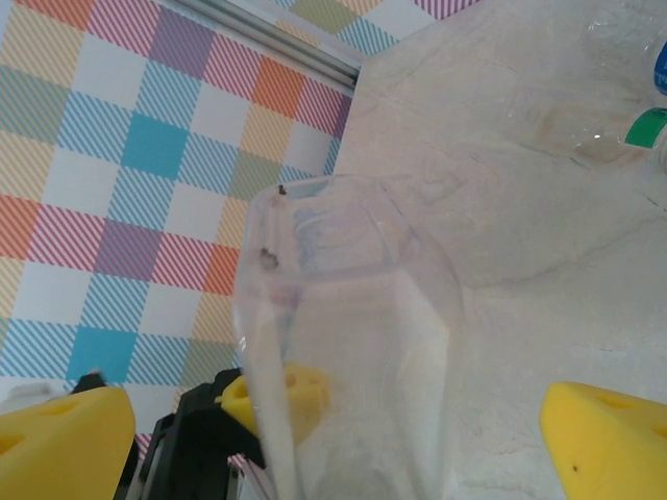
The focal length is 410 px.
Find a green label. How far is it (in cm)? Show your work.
Pixel: (647, 127)
Edge pixels: (636, 120), (658, 133)
Apparent span = sqrt((658 - 636)^2 + (133 - 120)^2) = 26 px
Physical span ≈ 1.7 cm
Depth = focal length * physical span / apparent span = 410 * 1.7 / 26 = 26.8 cm
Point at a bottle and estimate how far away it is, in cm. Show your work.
Pixel: (596, 129)
Edge pixels: (577, 162), (597, 93)
Apparent span = sqrt((597 - 577)^2 + (162 - 93)^2) = 72 px
Physical span ≈ 6.2 cm
Depth = focal length * physical span / apparent span = 410 * 6.2 / 72 = 35.3 cm
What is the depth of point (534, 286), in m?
0.365
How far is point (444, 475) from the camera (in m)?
0.398
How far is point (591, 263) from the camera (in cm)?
32.7
